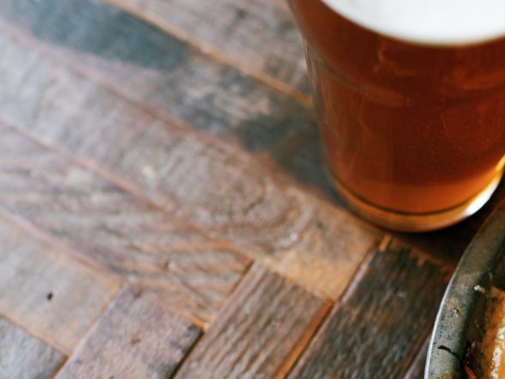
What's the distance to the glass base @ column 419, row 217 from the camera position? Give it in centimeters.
46.5
